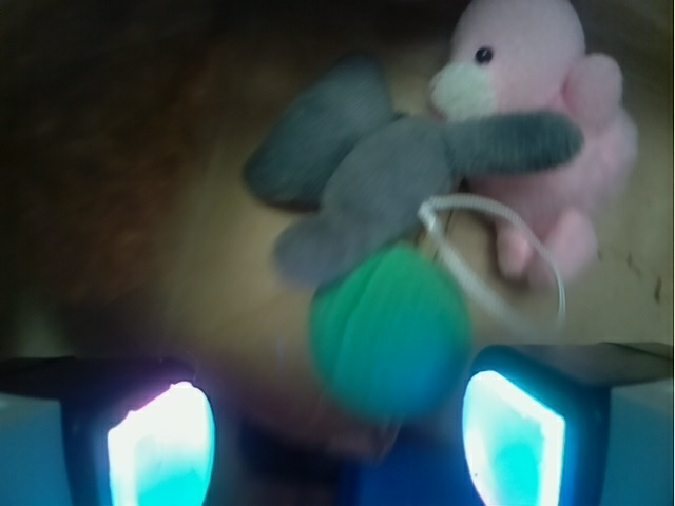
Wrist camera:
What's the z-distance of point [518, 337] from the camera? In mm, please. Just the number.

102

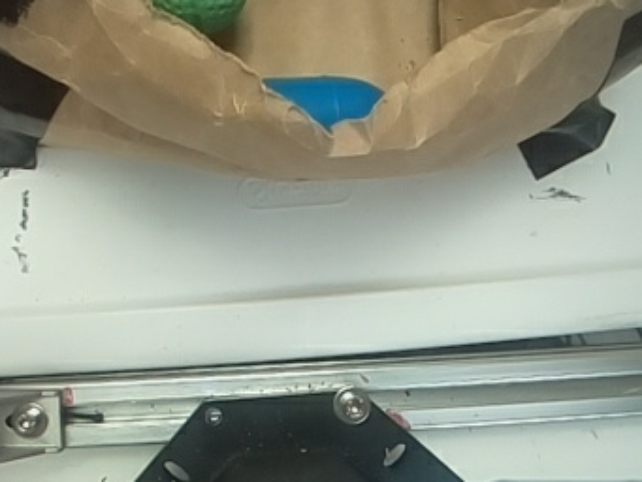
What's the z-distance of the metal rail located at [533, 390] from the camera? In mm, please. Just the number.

297

